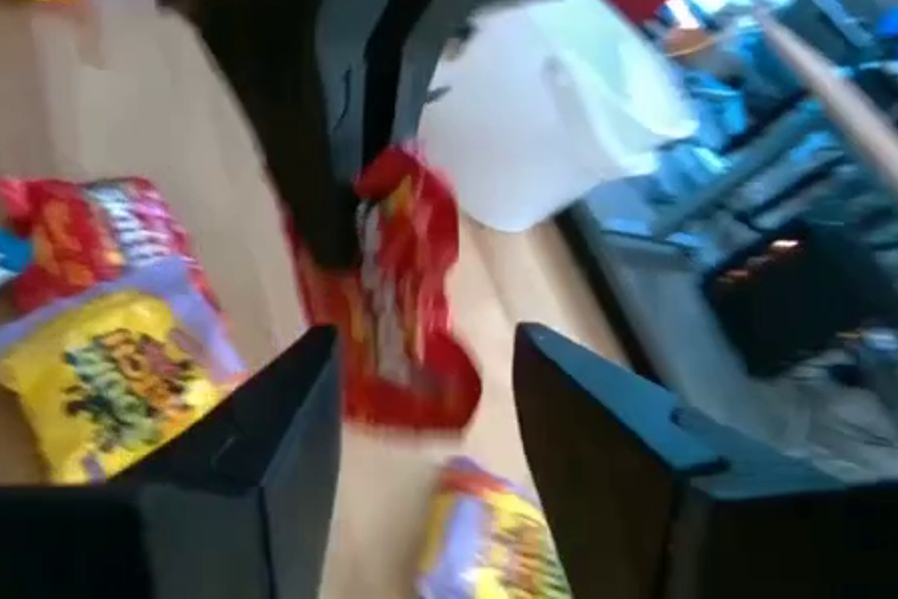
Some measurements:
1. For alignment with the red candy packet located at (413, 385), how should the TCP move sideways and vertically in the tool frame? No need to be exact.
left by 0 centimeters and down by 3 centimeters
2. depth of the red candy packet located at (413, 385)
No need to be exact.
15 centimeters
